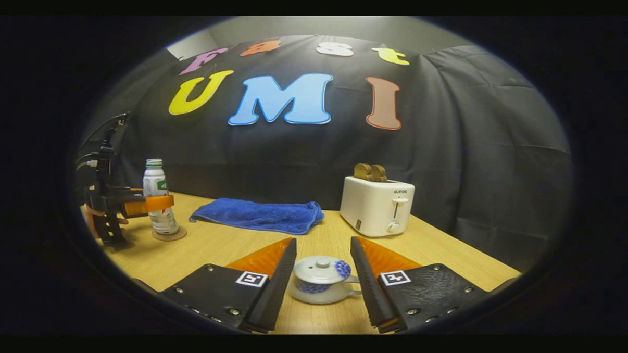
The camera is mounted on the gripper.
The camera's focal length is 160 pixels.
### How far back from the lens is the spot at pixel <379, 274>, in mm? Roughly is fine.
69

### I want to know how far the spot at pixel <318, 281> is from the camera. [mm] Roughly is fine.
116

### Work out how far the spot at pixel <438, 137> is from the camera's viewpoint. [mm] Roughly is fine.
472

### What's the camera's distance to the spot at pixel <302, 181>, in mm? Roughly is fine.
518

